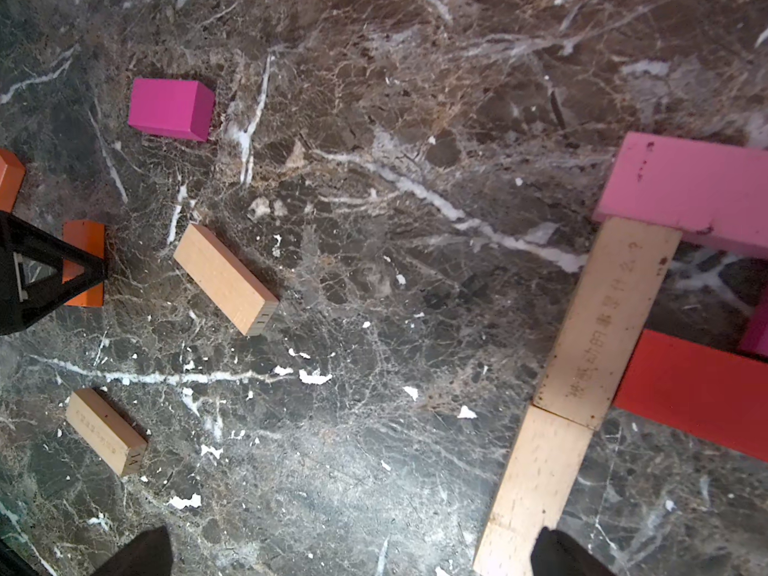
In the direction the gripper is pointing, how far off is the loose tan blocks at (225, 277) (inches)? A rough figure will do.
6 in
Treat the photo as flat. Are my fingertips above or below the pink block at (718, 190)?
Below
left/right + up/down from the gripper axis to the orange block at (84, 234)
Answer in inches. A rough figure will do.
8 in left, 1 in up
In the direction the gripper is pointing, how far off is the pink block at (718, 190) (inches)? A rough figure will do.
3 in
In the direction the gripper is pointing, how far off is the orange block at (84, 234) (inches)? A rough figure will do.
9 in
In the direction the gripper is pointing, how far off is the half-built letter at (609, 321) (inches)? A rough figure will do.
3 in
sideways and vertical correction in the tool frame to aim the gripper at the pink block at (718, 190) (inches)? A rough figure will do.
5 in right, 3 in up
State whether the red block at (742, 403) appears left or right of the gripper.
Right
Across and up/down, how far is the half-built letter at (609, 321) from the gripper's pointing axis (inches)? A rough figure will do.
4 in right, 1 in up
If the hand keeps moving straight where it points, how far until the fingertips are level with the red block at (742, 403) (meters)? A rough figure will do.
0.04 m
